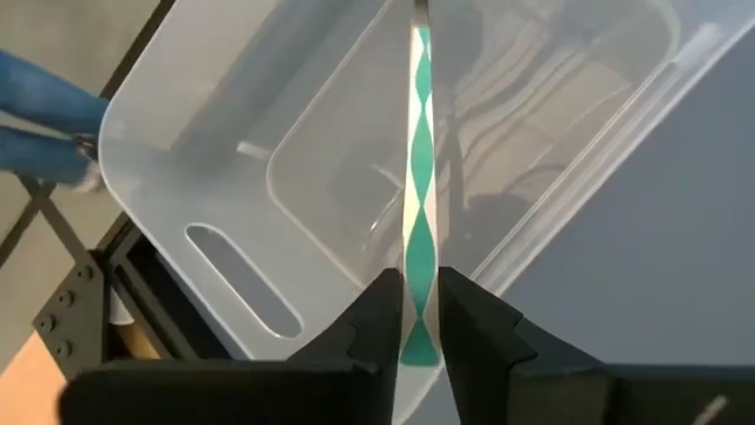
To point the jaws dead-on at the green-and-silver patterned handle located at (418, 142), how much should they move horizontally and vertically in the tool frame?
1. right 0.00 m, up 0.04 m
2. right 0.00 m, down 0.04 m
=> 1. right 0.00 m, up 0.04 m
In this picture, how far from the camera is the green-and-silver patterned handle located at (418, 142)?
1. 0.11 m
2. 0.51 m
3. 1.11 m
4. 0.24 m
=> 1. 0.11 m
